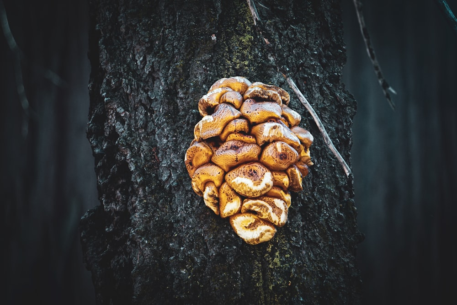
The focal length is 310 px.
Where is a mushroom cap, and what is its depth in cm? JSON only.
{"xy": [274, 134], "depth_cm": 36.4}
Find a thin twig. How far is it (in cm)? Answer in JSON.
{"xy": [319, 125], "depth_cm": 36.0}
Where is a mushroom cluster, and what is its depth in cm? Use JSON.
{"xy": [248, 156], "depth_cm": 36.4}
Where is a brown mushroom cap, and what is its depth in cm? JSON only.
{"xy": [235, 154], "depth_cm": 36.2}
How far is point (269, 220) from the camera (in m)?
0.36
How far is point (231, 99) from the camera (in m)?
0.39
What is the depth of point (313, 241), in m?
0.42
